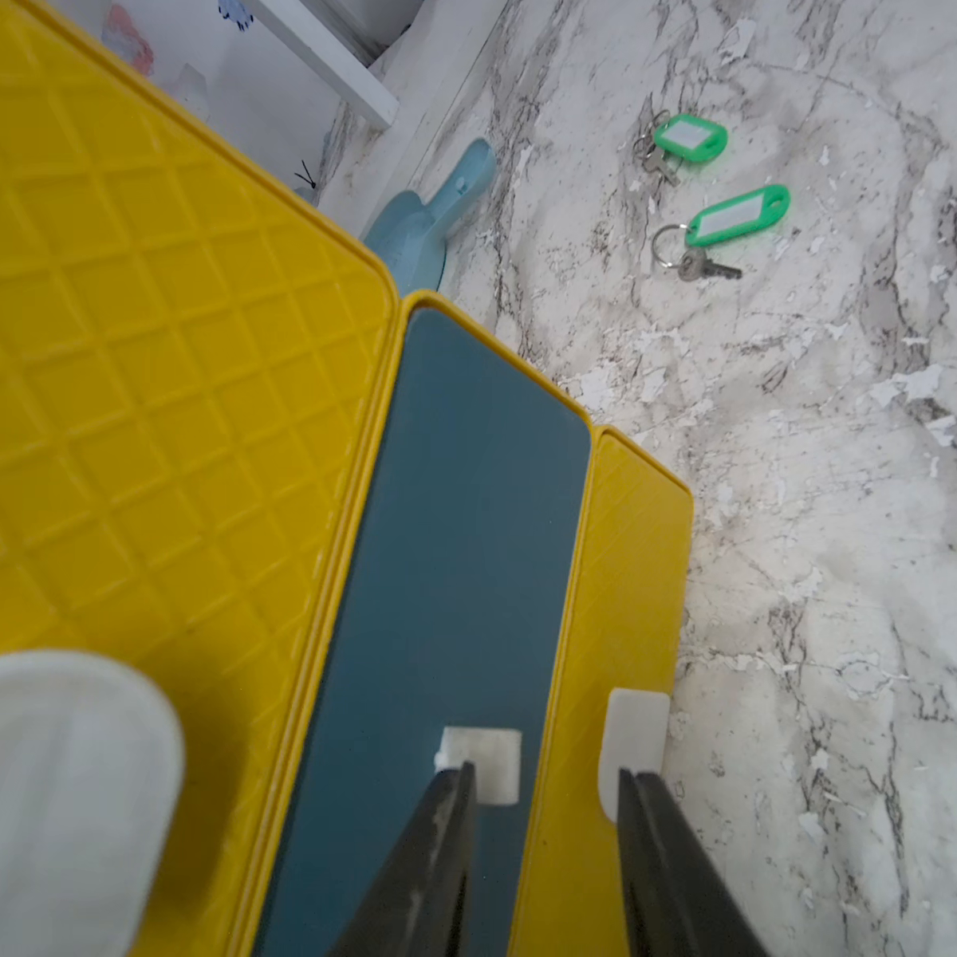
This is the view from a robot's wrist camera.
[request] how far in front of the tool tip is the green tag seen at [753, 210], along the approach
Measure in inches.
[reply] 8.1
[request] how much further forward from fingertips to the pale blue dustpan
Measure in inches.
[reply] 16.0
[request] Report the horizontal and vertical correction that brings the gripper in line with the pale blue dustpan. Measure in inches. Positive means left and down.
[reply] [4.2, -2.5]
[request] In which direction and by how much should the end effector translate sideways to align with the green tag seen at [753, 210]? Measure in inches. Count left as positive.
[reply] -3.8
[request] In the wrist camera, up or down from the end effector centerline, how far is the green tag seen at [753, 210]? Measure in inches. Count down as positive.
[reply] -3.3
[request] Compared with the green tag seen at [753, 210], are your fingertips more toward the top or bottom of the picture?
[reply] bottom
